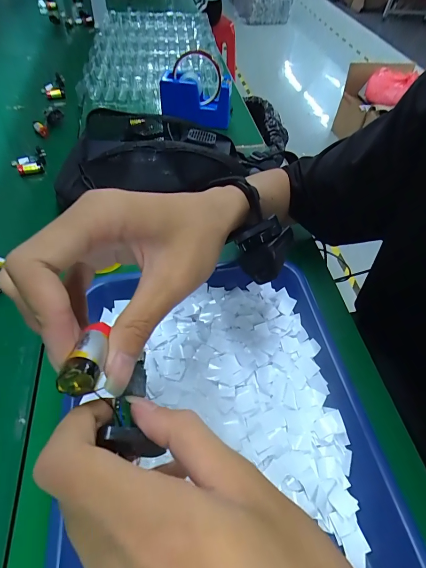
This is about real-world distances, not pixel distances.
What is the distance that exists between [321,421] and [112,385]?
0.210m

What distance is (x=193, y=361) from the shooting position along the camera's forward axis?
0.965ft

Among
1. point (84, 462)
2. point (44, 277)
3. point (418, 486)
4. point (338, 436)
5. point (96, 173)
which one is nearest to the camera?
point (84, 462)

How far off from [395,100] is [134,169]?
2.148 m

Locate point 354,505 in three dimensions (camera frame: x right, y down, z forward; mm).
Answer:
(112, 175, 248)

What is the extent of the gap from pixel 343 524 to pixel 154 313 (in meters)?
0.231

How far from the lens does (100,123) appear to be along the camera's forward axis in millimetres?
466

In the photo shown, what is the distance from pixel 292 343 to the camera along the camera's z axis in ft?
1.051

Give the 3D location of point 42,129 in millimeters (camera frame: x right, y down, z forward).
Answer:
(-307, -278, 565)

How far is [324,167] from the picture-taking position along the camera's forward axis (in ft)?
1.053

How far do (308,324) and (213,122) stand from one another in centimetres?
48.6

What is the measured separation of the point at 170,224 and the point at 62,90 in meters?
0.686

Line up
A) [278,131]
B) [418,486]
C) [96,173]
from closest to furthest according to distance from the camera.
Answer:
[418,486]
[96,173]
[278,131]

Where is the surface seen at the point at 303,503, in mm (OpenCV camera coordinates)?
(72, 174, 248)

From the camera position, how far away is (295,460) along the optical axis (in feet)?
0.864

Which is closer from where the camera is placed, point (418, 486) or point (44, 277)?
point (44, 277)

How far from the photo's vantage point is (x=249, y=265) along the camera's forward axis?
0.812ft

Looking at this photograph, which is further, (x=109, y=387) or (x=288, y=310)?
(x=288, y=310)

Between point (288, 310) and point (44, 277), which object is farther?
point (288, 310)

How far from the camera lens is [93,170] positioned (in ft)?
1.415

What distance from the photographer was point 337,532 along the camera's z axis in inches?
9.47

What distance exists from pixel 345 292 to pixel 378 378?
298mm

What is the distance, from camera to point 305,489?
0.252 meters
